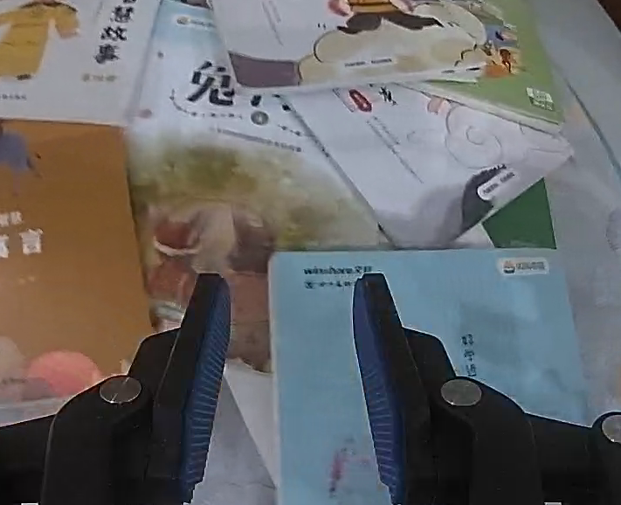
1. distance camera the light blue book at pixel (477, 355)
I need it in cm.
25.9
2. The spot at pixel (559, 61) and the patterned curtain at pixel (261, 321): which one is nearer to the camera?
not visible
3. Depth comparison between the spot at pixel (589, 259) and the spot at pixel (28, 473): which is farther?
spot at pixel (589, 259)
